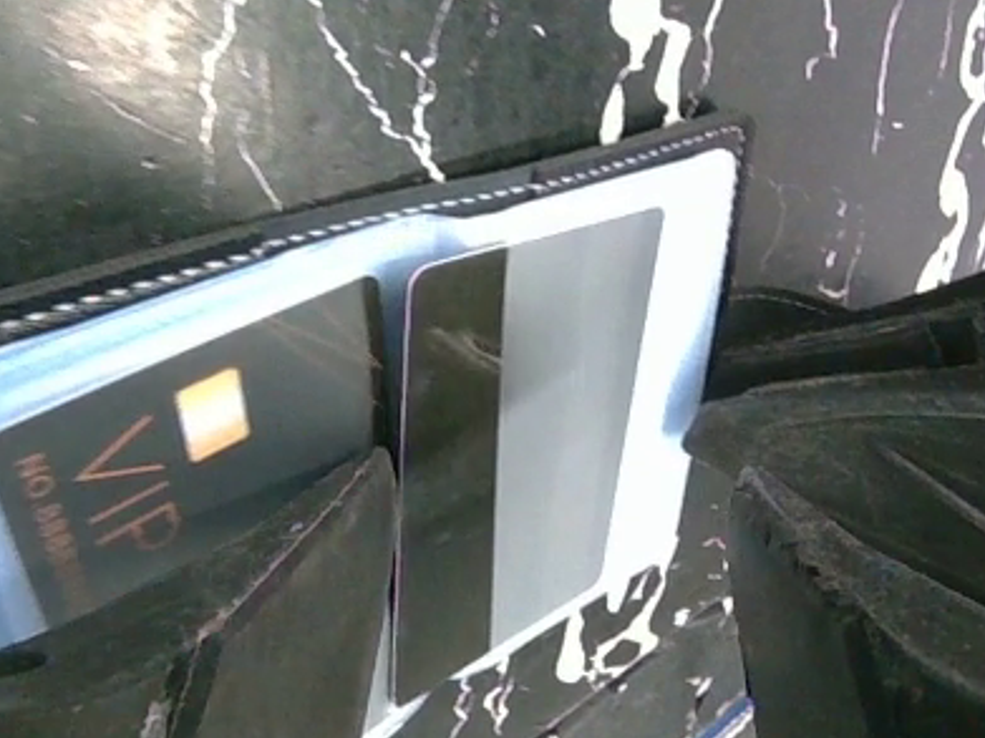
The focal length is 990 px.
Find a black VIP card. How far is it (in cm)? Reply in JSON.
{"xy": [149, 469], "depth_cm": 11.9}
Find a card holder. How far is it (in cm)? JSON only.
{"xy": [39, 356], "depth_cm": 10.5}
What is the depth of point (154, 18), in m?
0.11
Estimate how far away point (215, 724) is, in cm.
7.8
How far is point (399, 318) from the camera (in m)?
0.14
